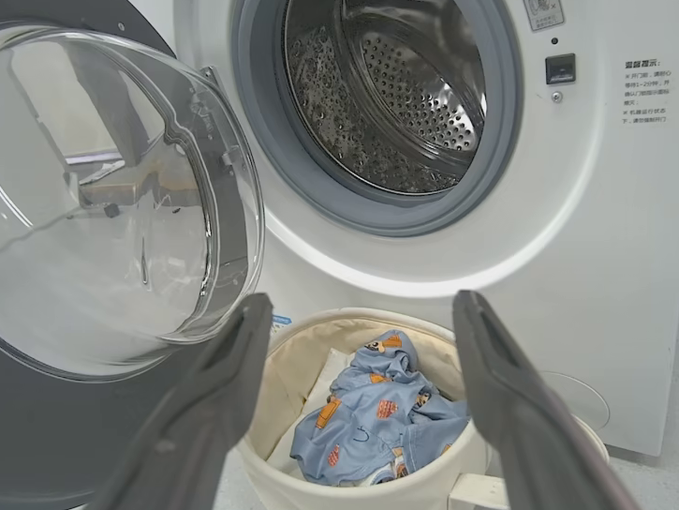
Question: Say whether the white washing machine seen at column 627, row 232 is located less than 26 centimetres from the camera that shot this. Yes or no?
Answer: No

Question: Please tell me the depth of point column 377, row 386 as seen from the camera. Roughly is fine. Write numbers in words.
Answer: Forty-seven centimetres

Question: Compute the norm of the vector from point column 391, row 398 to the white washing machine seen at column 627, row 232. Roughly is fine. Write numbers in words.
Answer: Twenty-six centimetres

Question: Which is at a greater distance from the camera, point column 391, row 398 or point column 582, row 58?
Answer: Point column 391, row 398

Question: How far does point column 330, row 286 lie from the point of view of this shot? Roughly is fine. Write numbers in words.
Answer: Sixty-three centimetres

